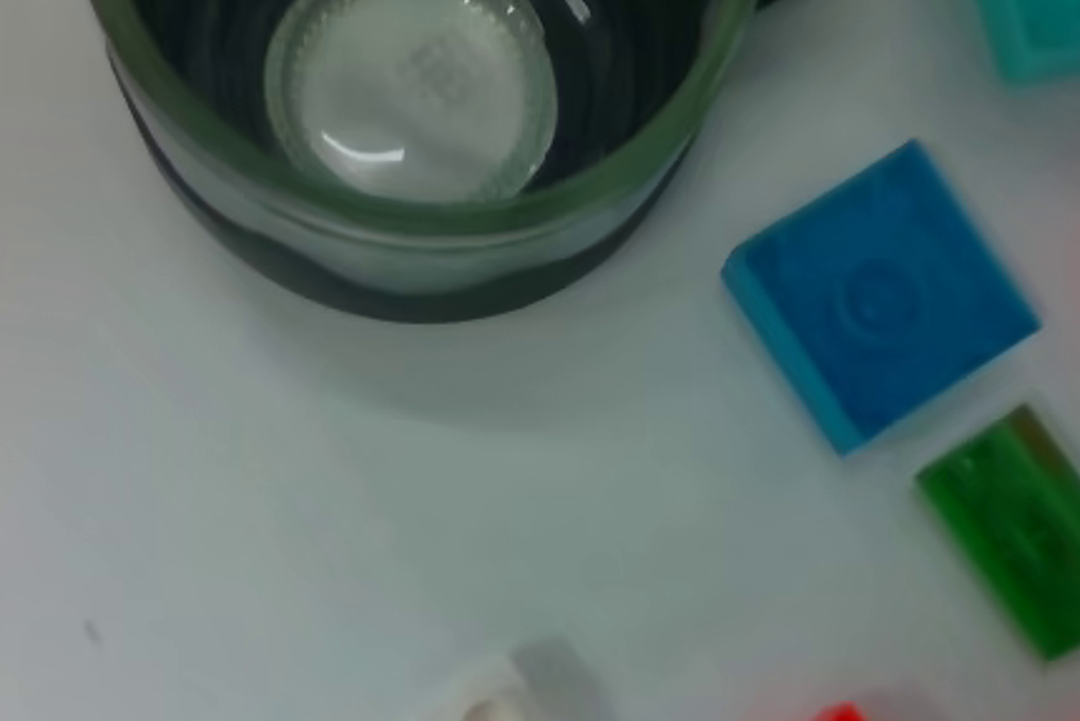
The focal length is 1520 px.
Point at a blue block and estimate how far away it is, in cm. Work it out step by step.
Position in the image: (875, 290)
Edges: (778, 360), (976, 231)
Apparent span = √((976 − 778)² + (360 − 231)²) = 236 px
Physical span ≈ 3.4 cm
Distance = focal length × physical span / apparent span = 1520 × 3.4 / 236 = 21.9 cm
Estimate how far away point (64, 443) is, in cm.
20.1
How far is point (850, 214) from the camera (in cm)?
21.0
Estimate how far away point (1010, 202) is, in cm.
22.5
